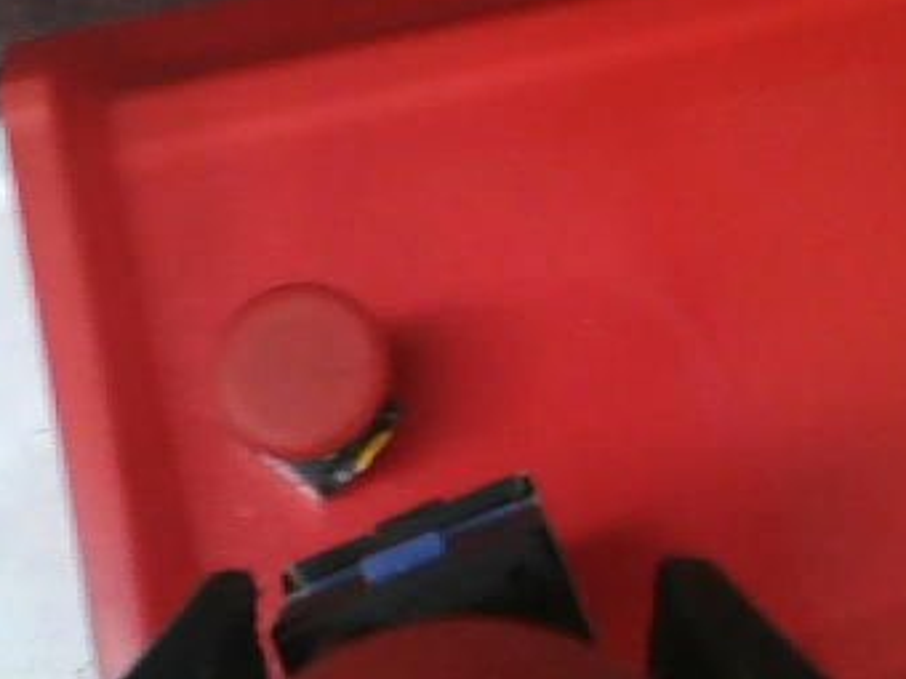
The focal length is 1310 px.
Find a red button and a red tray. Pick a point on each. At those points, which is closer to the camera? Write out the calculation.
Red button: pixel (305, 360), depth ≈ 28.1 cm
Red tray: pixel (843, 227), depth ≈ 38.3 cm
Depths: 28.1 < 38.3
Closer to the camera: red button
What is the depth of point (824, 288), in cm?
37.6
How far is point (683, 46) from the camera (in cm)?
39.4
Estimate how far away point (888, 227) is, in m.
0.38
